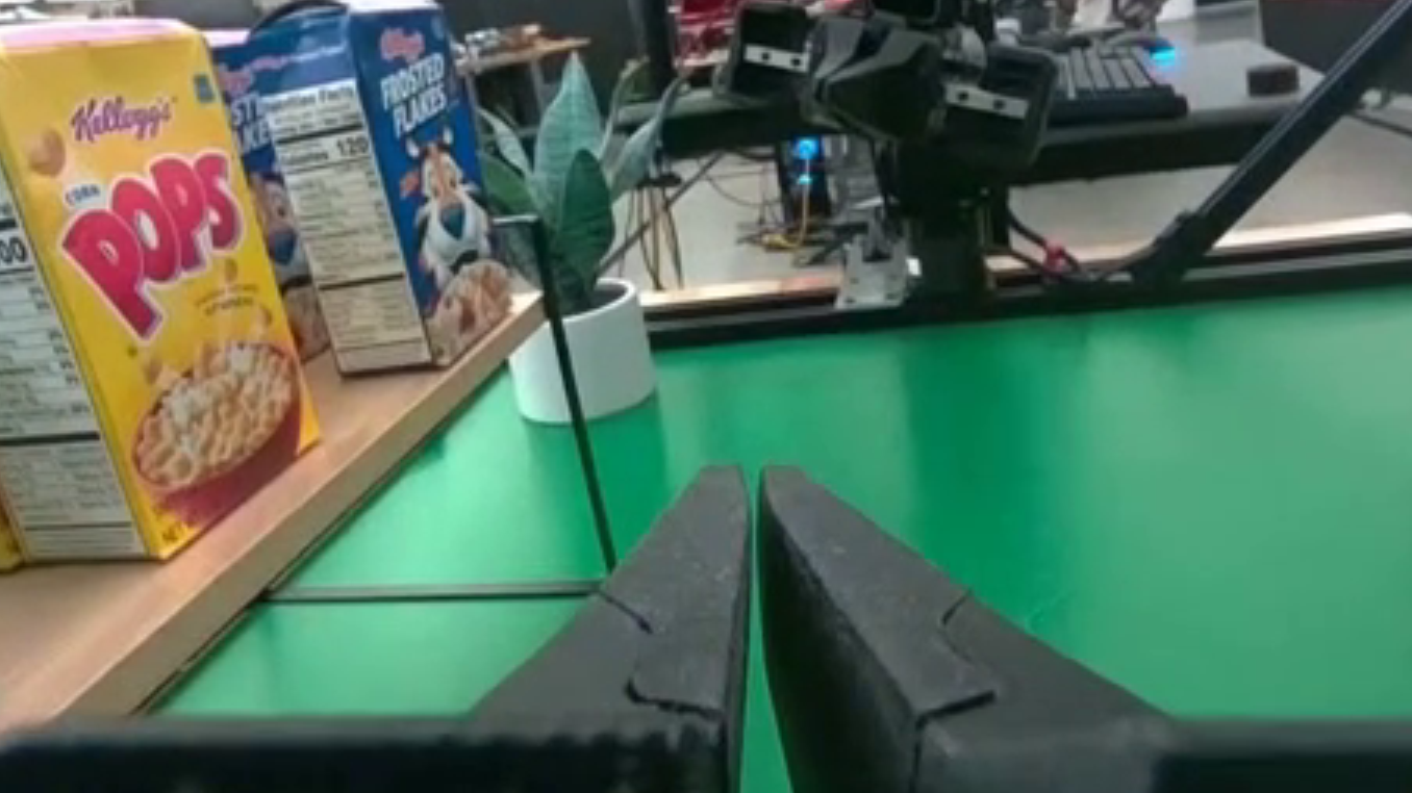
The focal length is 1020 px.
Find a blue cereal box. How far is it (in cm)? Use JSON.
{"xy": [360, 92], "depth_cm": 31.9}
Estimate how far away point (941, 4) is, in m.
0.555
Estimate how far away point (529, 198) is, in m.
0.658
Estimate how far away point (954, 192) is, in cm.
71.8
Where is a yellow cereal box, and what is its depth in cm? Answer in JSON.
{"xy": [42, 129], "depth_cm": 21.7}
